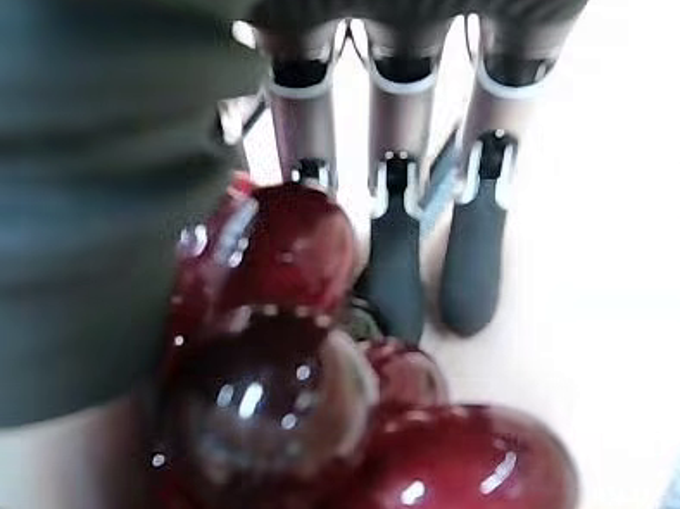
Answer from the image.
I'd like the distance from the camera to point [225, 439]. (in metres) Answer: 0.062
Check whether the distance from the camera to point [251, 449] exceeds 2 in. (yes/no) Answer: yes
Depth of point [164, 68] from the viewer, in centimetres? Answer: 4.9
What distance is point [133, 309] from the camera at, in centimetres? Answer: 5.7
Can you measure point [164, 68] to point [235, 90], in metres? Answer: 0.010
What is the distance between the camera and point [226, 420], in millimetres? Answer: 62
